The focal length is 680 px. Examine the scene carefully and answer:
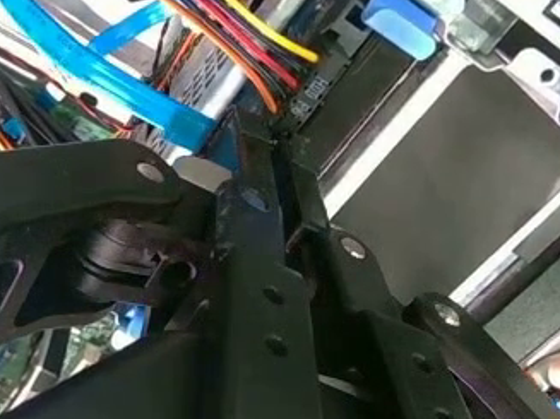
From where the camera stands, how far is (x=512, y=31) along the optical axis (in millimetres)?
156

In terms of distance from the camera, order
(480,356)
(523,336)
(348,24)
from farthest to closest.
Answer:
(523,336)
(348,24)
(480,356)

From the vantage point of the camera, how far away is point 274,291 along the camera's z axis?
3.78 inches

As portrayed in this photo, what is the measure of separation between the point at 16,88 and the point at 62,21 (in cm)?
6.3

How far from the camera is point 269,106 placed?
16.0cm

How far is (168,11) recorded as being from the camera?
9.15 inches

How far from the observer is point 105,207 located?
0.334 ft

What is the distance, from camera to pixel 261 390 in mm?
77

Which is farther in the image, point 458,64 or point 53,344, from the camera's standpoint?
point 53,344

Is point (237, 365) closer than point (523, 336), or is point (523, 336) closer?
point (237, 365)

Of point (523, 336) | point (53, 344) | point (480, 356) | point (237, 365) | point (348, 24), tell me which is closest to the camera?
point (237, 365)

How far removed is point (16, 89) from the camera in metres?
0.252

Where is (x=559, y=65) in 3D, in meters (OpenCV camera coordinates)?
(0.063, -0.033, 0.160)

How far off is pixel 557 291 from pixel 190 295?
0.360ft

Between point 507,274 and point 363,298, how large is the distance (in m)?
0.075

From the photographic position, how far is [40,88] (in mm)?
258

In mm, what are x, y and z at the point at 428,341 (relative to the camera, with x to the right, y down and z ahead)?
(22, 20, 106)

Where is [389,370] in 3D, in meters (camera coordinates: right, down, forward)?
(0.015, 0.022, 0.094)

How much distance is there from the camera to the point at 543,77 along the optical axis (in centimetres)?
16.2

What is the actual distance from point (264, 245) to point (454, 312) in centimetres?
4.1

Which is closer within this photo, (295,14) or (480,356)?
(480,356)

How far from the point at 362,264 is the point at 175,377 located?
56 millimetres

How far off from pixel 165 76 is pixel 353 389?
0.547 ft
